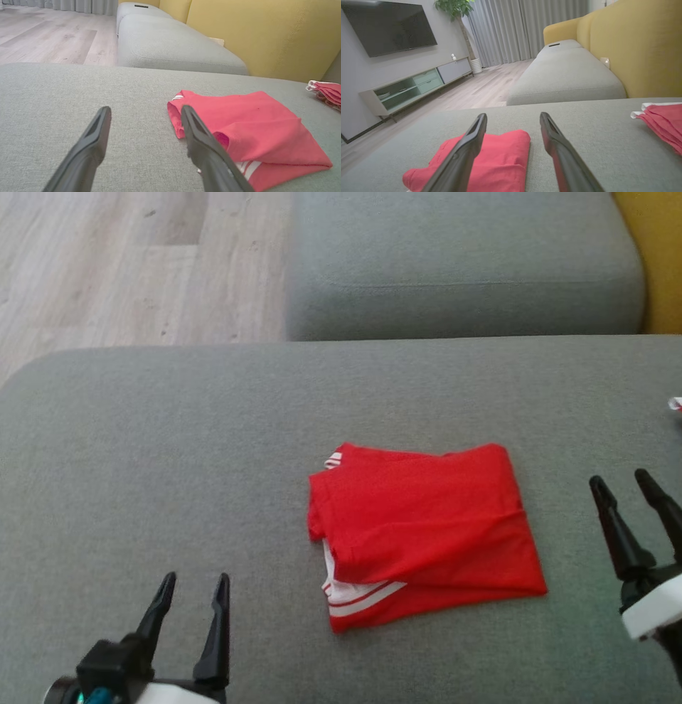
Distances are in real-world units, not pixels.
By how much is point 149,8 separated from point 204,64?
1540 millimetres

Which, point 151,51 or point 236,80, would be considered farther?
point 151,51

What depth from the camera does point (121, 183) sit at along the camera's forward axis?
199 mm

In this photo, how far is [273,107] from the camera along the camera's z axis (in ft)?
1.062

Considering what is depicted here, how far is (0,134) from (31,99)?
86mm

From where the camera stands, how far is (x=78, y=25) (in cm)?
231.6

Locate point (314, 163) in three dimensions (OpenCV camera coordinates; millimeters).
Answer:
(205, 96, 278)

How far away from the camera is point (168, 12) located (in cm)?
223.0

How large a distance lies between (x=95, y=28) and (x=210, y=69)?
2116 mm

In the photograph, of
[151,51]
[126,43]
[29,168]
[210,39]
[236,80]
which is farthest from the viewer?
[210,39]

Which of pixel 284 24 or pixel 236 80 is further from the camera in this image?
pixel 284 24

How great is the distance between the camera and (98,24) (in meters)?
2.568

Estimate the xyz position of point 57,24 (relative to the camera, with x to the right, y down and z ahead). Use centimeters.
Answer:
(-147.6, -93.5, 214.8)

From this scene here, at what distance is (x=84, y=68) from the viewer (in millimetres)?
432

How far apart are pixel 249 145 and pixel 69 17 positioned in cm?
328.4

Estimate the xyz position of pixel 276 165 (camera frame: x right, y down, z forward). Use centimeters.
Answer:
(14.0, 9.2, 25.6)

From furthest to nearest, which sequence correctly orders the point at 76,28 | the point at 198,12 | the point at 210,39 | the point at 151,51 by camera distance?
the point at 76,28, the point at 198,12, the point at 210,39, the point at 151,51

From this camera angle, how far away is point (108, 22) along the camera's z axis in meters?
2.796

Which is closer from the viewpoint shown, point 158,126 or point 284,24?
point 158,126

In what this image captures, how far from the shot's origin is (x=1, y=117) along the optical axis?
0.753ft

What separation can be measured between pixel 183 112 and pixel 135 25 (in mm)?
1120

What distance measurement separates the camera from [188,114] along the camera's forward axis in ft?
0.322

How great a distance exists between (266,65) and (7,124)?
0.911 meters
